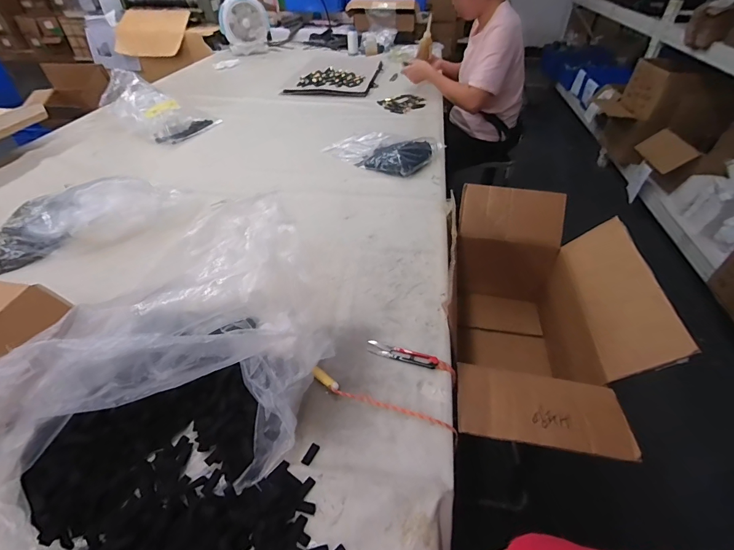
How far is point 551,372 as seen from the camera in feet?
2.733

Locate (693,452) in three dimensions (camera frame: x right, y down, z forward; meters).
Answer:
(1.088, 0.592, 1.225)

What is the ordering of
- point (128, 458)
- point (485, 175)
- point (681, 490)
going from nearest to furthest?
point (128, 458) → point (681, 490) → point (485, 175)

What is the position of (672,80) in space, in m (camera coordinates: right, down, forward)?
(1.775, -1.131, 2.135)

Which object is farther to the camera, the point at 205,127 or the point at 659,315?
the point at 205,127

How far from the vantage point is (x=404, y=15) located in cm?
219.7

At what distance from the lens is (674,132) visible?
7.067 feet

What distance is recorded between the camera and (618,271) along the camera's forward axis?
677mm

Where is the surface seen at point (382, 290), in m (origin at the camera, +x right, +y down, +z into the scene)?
(0.026, 0.027, 0.642)

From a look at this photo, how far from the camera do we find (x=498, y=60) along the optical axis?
135.7cm

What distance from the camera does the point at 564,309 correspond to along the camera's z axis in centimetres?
80.5

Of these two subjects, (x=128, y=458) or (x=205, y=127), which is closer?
(x=128, y=458)

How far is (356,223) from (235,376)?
1.408 feet

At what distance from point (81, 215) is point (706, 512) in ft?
6.213

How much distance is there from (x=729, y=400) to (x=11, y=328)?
6.272 ft

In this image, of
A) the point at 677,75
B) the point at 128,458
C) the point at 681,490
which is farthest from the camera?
the point at 677,75

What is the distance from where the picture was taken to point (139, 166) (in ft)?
3.574

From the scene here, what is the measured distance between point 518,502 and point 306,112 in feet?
4.937

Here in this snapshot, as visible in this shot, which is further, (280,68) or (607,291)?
(280,68)

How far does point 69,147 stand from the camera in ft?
3.454

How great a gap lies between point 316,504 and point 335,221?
1.804 ft

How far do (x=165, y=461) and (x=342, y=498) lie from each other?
20.2cm

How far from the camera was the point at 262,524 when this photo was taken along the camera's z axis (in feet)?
1.192
